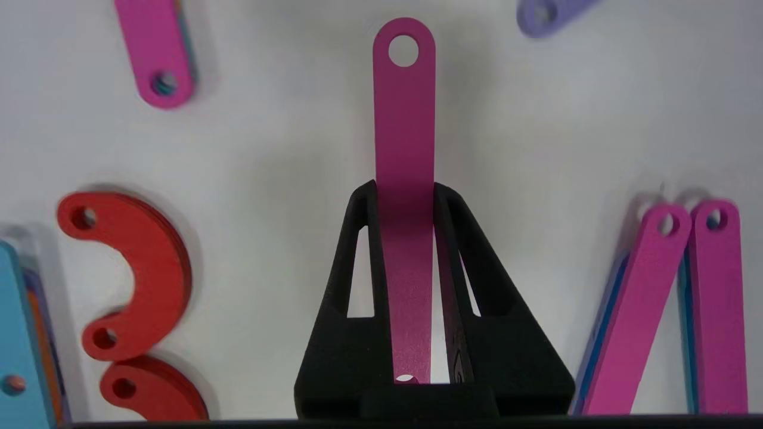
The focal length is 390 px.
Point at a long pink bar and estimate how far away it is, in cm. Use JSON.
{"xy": [658, 249], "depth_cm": 15.9}
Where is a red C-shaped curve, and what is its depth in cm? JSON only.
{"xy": [107, 218], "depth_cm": 14.9}
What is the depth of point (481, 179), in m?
0.163
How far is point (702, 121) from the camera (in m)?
0.165
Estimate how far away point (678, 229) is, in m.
0.158
